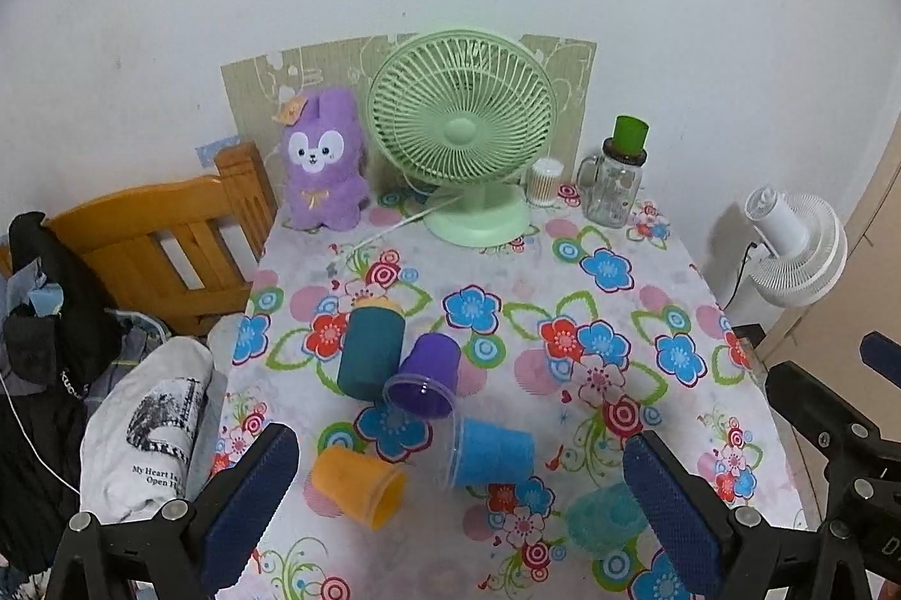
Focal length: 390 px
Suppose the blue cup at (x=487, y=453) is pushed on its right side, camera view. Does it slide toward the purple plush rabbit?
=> yes
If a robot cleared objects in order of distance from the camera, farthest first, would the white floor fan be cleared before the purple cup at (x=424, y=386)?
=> yes
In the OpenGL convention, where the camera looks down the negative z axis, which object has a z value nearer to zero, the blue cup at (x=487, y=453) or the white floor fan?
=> the blue cup
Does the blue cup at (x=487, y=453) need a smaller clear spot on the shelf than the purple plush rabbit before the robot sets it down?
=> yes
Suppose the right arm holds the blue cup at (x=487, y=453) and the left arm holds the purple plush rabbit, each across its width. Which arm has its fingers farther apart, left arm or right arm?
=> left arm
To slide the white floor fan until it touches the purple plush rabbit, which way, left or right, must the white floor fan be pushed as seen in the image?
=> left
